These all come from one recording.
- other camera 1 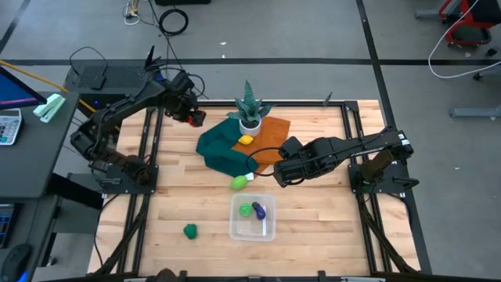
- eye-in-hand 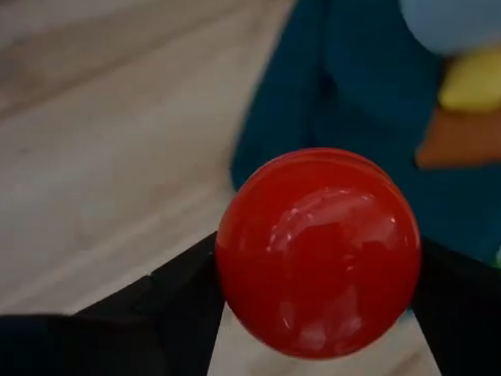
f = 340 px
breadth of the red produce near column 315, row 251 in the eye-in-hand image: 5.1 cm
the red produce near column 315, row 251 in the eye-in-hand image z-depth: 7.6 cm
